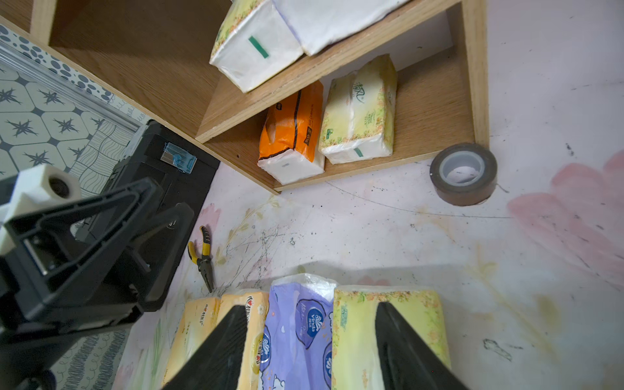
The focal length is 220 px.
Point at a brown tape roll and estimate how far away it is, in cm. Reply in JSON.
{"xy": [464, 191], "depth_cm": 21.0}
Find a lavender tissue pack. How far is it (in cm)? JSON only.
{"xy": [295, 345], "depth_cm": 22.5}
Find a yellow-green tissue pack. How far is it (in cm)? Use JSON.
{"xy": [358, 118], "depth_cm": 27.8}
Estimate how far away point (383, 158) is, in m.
0.286
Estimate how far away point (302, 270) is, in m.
0.317
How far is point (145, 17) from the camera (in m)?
0.267
